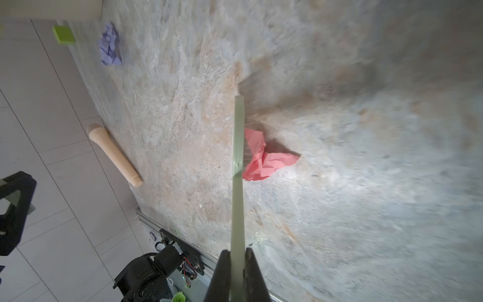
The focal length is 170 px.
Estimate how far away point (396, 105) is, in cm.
11.2
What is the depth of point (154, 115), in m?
0.32
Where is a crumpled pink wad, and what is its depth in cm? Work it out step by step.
Pixel: (263, 156)
Edges: (252, 154), (299, 156)
Span in pixels = √((299 - 252)² + (156 - 154)²) = 47 px
Real span ≈ 4.7 cm
Depth = focal length · real span / span in pixels = 170 · 4.7 / 47 = 17.0 cm
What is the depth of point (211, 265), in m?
0.40
